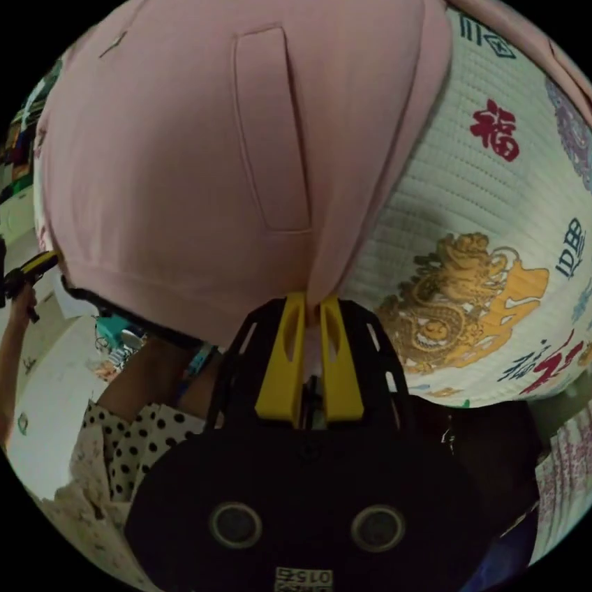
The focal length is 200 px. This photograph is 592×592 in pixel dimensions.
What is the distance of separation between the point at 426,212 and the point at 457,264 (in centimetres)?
4.9

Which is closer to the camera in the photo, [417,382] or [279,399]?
[279,399]

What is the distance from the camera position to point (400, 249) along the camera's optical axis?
4.92 inches

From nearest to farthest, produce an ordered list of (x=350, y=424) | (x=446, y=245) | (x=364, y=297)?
(x=350, y=424) → (x=446, y=245) → (x=364, y=297)

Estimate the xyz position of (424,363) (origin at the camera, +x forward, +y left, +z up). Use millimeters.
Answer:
(170, -134, -70)

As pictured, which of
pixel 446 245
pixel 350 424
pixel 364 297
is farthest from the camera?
pixel 364 297

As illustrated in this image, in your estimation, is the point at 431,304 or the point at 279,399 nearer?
the point at 279,399

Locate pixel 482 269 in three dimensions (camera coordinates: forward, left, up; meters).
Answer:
(0.109, -0.145, 0.022)

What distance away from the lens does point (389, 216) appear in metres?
0.115

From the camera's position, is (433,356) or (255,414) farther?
(433,356)

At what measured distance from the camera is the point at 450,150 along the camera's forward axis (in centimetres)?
7.8

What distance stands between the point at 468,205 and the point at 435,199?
0.085ft

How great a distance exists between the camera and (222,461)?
0.041 metres

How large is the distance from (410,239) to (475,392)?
269 millimetres

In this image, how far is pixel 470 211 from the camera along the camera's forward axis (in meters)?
0.093

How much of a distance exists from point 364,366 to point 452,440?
0.429 metres

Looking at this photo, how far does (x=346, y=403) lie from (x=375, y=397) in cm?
1.1

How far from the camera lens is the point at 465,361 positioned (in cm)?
15.8

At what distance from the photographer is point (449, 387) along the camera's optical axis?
0.194 metres

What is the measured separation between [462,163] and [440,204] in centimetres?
3.4

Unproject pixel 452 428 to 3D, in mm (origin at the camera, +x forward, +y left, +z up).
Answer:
(270, -326, -280)

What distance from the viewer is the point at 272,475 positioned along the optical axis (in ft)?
0.125

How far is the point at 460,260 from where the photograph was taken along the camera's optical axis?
4.45 inches
